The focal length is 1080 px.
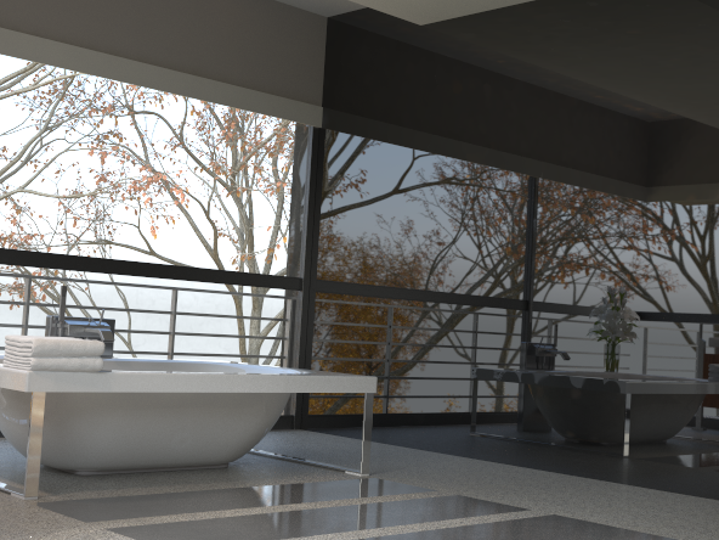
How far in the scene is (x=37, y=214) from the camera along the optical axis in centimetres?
772

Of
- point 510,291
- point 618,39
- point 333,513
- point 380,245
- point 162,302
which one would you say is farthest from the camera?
point 162,302

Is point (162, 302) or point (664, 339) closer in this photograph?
point (664, 339)

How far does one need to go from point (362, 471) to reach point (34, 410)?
1.87 metres

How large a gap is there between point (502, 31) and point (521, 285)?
1593 millimetres

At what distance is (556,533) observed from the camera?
13.9 ft

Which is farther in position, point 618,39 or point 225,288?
point 225,288

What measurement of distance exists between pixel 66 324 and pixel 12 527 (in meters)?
2.23

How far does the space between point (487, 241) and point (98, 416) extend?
9.27 ft

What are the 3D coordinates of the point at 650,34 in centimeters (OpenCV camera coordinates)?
(159, -129, 592)

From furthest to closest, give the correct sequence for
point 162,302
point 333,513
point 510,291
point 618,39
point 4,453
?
point 162,302 > point 510,291 > point 618,39 > point 4,453 > point 333,513

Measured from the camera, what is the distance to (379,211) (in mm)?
7320

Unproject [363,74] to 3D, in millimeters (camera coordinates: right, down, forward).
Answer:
(30, -1368, 7537)

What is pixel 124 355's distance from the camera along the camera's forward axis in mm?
8210

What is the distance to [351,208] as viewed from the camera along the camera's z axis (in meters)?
7.52

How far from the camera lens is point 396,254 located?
282 inches

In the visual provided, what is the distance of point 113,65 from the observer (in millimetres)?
6606

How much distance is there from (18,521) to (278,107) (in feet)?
14.1

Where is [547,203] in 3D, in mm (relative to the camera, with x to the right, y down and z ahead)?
(1099, -389, 6327)

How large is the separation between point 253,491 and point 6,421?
1157 millimetres

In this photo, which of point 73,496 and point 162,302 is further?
point 162,302

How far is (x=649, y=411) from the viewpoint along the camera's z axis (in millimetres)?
5748

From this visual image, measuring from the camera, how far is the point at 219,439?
5.25 meters
